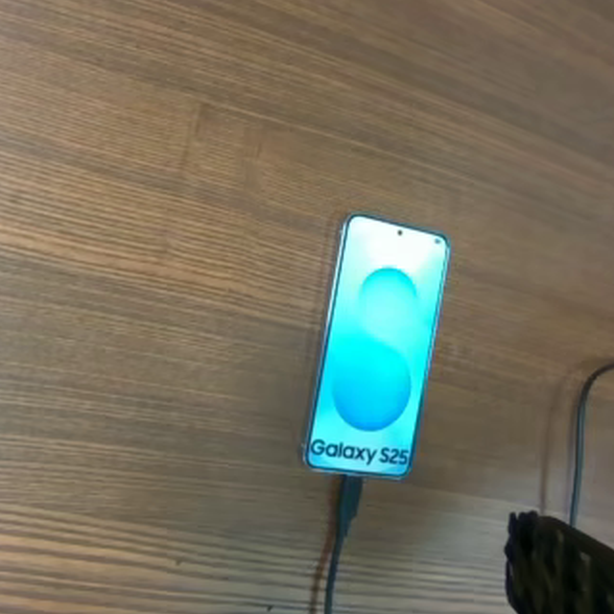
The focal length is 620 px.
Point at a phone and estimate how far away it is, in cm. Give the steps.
Location: (388, 284)
Endpoints: (354, 473), (398, 226)
Span in pixels = √((398 − 354)² + (473 − 226)²) = 251 px
Actual span ≈ 14.4 cm
Depth = focal length × actual span ÷ span in pixels = 620 × 14.4 ÷ 251 = 35.6 cm
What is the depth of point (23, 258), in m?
0.303
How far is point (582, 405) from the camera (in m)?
0.419
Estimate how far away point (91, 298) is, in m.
0.314
